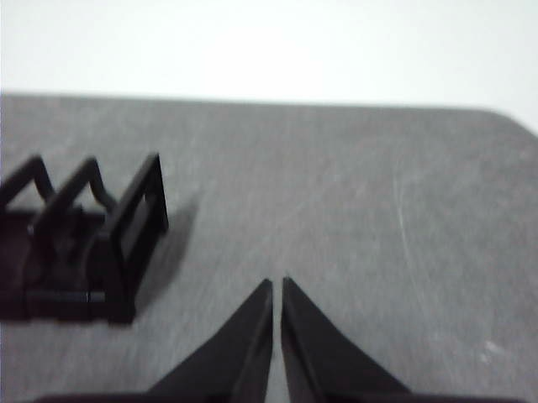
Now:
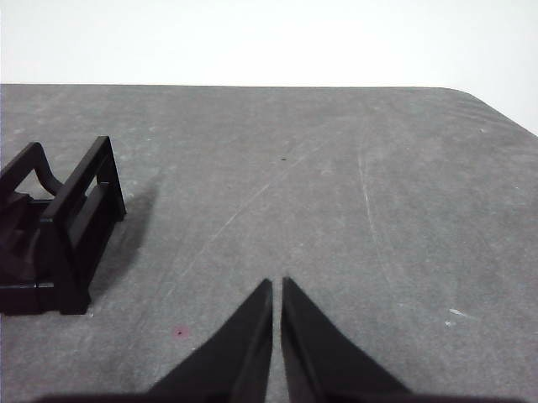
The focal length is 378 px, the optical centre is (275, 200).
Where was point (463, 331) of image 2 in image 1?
[498, 366]
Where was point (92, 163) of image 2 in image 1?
[144, 179]
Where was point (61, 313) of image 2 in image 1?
[109, 323]
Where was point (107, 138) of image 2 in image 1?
[157, 154]
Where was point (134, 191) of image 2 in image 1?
[177, 205]
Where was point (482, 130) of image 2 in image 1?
[523, 155]
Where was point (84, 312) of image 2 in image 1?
[130, 323]
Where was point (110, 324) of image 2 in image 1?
[154, 336]
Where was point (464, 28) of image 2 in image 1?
[506, 49]
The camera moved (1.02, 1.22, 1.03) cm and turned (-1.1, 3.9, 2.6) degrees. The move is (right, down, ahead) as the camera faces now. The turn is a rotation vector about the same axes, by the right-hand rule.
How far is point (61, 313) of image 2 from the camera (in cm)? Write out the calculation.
In image 1: (109, 323)
Lens distortion: small
With the camera's turn undone = (109, 323) rotated by (1.1, -3.9, -2.6) degrees = (84, 327)
Disparity in x = 84 - 61 = 23 px
Pixels from centre = 84 - 275 = -191 px
Depth = (focal length × move right - pixels from centre × move ahead) / disparity = (378 × 1.02 - (-191) × 1.03) / 23 = (385.56 - (-196.73)) / 23 = 582.29 / 23 = 25.3 cm
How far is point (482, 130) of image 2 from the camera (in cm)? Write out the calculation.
In image 1: (523, 155)
Lens distortion: small
With the camera's turn undone = (523, 155) rotated by (1.1, -3.9, -2.6) degrees = (486, 139)
Disparity in y = 139 - 130 = 9 px, too small to triangulate
Depth by eye ≈ 56.7 cm
